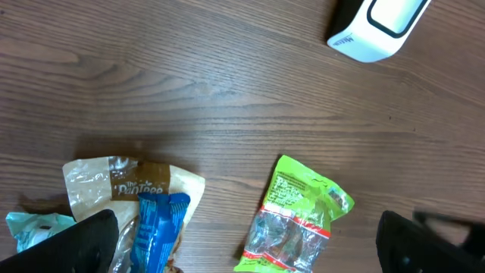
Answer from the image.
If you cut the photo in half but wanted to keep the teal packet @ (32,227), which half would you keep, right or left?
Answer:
left
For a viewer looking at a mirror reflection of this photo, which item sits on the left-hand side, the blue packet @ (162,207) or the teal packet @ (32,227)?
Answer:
the blue packet
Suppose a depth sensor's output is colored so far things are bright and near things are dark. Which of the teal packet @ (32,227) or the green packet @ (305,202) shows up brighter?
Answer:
the green packet
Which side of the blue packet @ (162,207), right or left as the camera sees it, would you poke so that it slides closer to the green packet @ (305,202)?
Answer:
left
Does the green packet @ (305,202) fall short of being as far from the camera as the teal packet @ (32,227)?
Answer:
no
